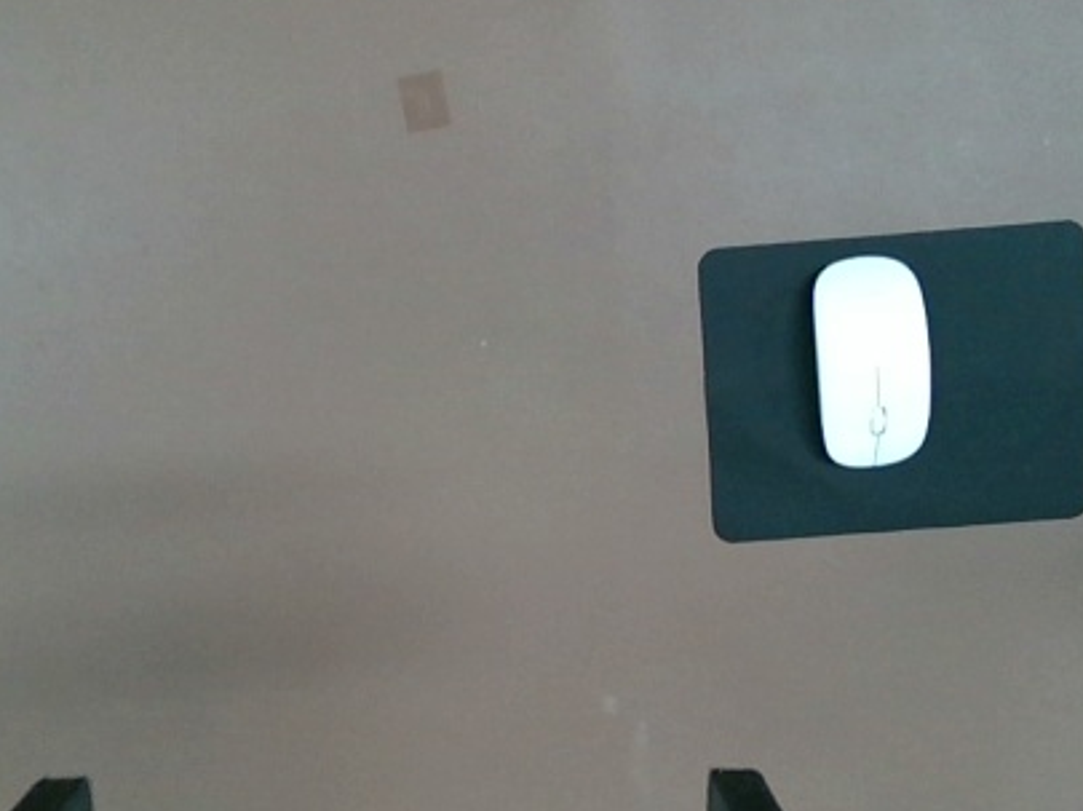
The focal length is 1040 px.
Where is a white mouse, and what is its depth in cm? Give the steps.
Location: (870, 306)
Endpoints: (865, 255), (880, 466)
Size in pixels = √((880 − 865)² + (466 − 255)²) = 212 px
Real size ≈ 11.5 cm
Depth = focal length × real size / size in pixels = 1040 × 11.5 / 212 = 56.4 cm
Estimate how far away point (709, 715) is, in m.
0.595
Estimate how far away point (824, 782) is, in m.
0.598
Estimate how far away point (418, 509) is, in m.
0.585
